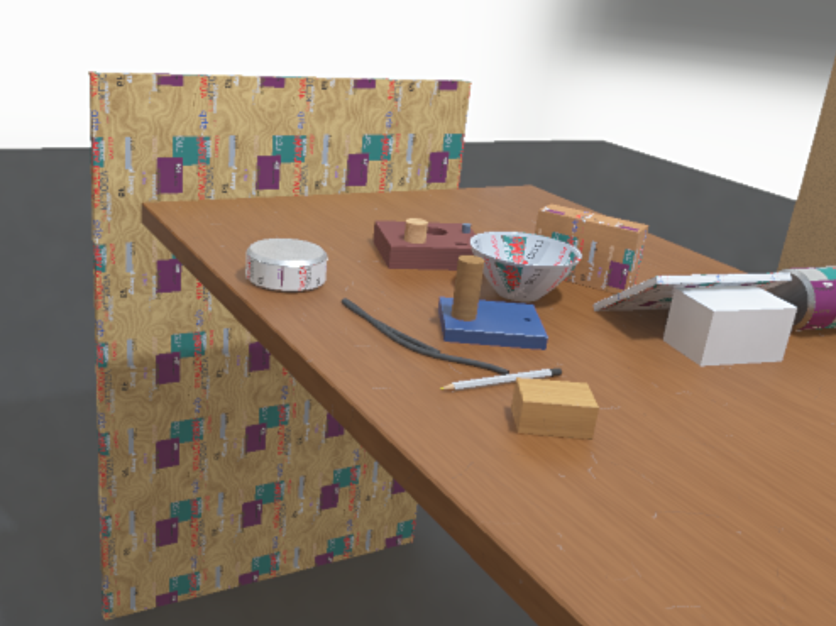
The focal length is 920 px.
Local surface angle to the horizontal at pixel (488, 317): 0°
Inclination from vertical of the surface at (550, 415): 0°
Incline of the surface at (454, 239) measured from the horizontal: 2°
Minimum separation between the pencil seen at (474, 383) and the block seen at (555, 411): 39 mm
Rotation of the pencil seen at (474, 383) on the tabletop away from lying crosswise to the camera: 29°
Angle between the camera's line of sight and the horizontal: 21°
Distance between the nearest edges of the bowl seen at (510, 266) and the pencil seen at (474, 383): 153 mm
